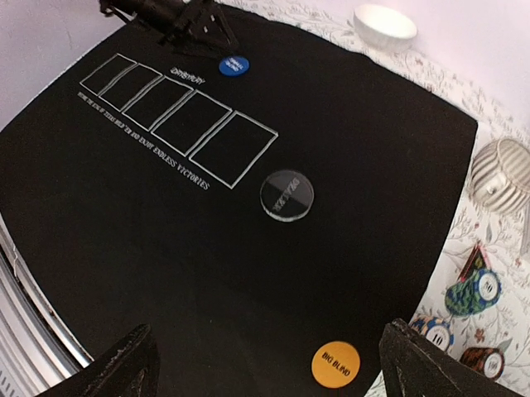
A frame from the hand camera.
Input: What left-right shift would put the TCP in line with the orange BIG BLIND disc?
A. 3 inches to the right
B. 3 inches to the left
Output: A
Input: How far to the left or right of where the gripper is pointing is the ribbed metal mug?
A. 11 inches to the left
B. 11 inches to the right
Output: B
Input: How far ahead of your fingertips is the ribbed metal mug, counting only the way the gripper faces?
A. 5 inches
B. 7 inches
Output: B
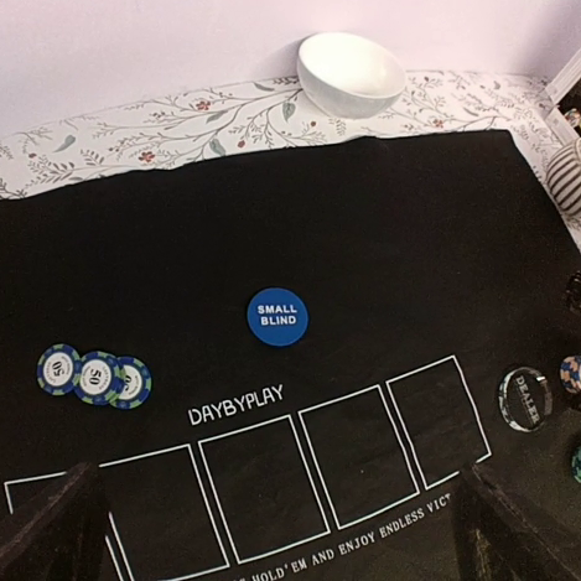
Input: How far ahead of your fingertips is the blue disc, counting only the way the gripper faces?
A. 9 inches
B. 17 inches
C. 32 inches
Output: A
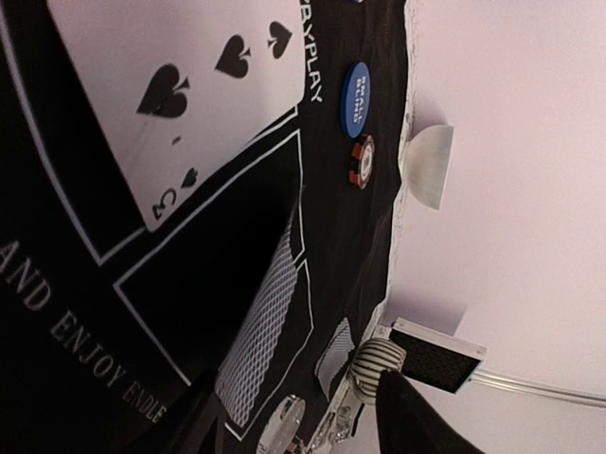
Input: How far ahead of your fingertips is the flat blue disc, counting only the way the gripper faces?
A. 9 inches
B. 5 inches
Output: B
